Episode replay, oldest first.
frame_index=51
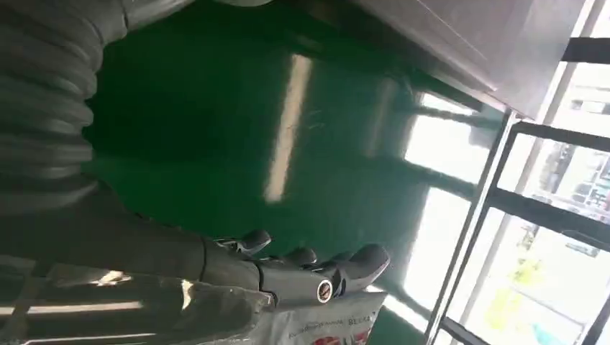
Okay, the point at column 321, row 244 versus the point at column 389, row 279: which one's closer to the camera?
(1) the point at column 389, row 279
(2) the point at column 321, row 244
2
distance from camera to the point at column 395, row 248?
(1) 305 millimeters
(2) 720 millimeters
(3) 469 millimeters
3
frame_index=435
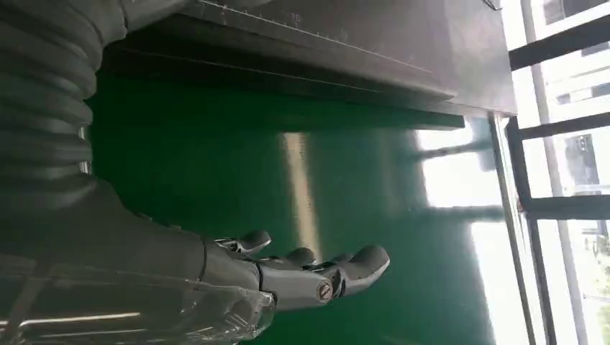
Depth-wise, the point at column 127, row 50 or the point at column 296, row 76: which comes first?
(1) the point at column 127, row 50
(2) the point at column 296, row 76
1
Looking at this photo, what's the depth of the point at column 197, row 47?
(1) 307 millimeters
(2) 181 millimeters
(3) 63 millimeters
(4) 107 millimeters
2
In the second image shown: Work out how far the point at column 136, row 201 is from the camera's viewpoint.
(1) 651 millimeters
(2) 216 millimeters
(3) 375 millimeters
2
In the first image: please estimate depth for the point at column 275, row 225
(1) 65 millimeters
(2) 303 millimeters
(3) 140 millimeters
2
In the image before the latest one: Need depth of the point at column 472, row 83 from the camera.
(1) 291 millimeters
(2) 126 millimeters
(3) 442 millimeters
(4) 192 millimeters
1
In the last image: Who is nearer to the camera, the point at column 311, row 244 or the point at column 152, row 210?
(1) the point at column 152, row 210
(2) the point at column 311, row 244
1
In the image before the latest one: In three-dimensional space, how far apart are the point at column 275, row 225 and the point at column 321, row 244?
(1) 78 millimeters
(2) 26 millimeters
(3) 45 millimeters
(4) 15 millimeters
1
